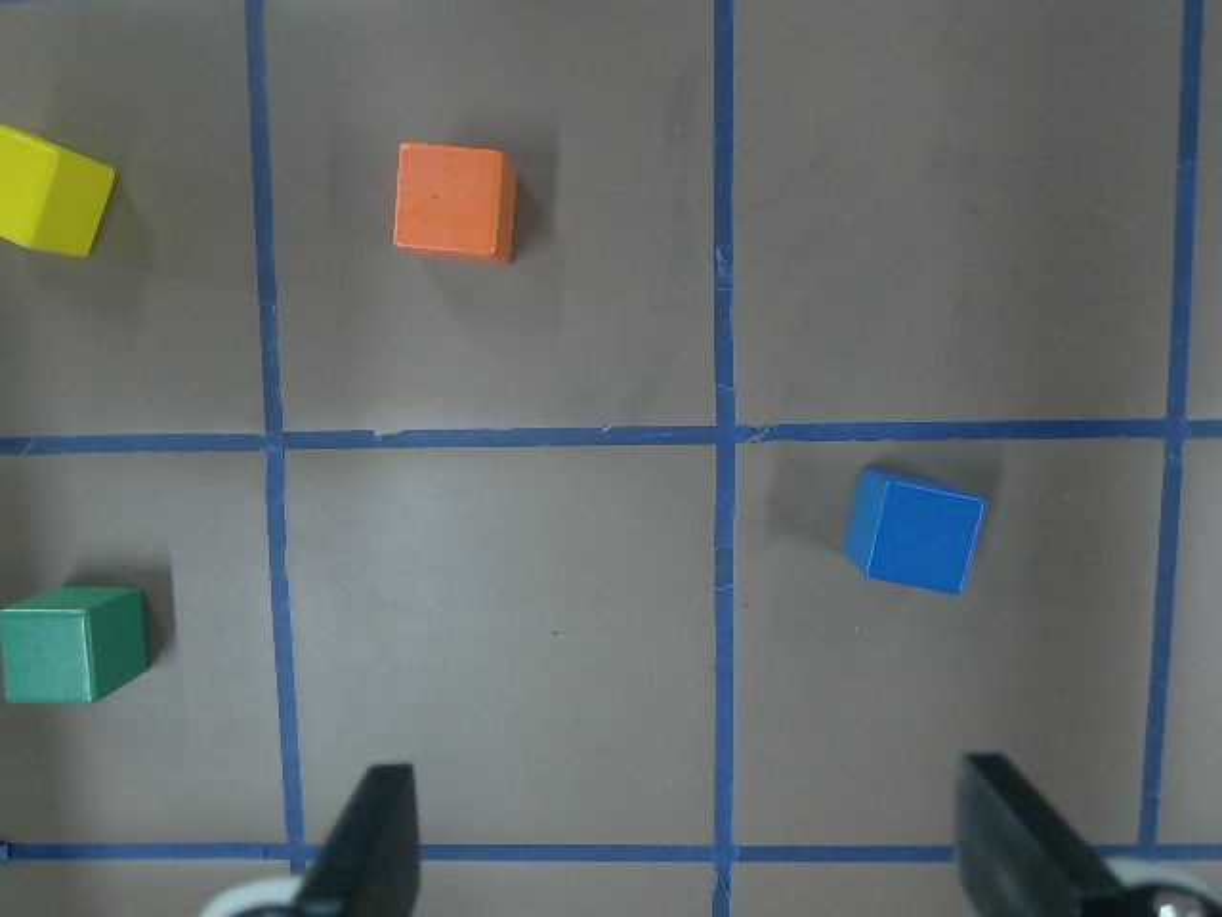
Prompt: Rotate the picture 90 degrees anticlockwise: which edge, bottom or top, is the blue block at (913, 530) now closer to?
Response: top

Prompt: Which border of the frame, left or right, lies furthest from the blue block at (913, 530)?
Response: left

